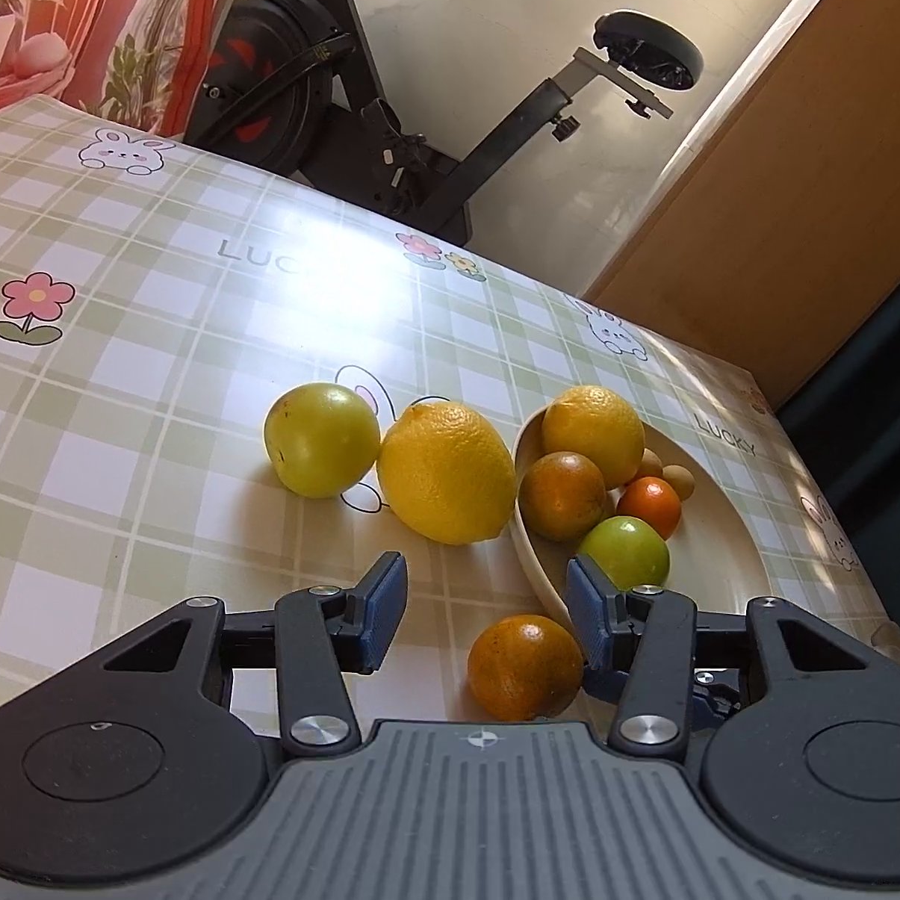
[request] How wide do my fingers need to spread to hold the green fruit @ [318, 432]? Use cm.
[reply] 4.5
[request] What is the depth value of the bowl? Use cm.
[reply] 33.4
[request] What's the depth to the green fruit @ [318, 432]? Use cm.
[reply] 20.3
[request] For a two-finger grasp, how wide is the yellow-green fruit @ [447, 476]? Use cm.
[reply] 5.5
